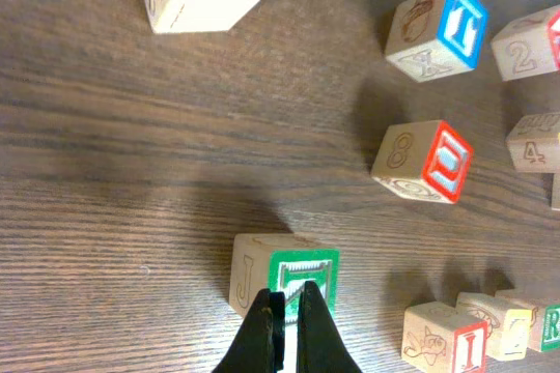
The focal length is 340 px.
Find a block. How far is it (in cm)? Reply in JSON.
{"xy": [438, 26], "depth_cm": 14.5}
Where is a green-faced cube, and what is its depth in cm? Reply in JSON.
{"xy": [279, 260], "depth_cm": 11.4}
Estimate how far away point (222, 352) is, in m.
0.137
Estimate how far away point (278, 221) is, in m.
0.147
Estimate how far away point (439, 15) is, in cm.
14.7
